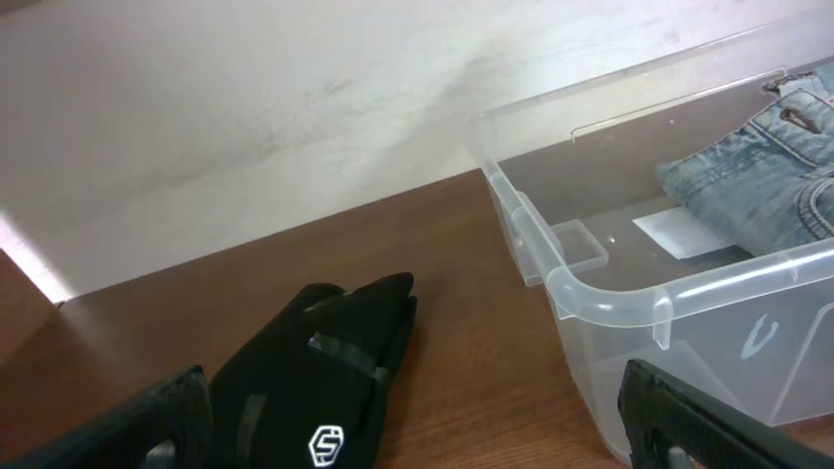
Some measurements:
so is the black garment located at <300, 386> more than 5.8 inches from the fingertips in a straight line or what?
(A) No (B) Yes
B

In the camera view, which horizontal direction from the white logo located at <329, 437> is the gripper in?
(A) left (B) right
B

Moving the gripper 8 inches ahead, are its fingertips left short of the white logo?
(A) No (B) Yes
A

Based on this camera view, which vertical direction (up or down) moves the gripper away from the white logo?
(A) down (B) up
B

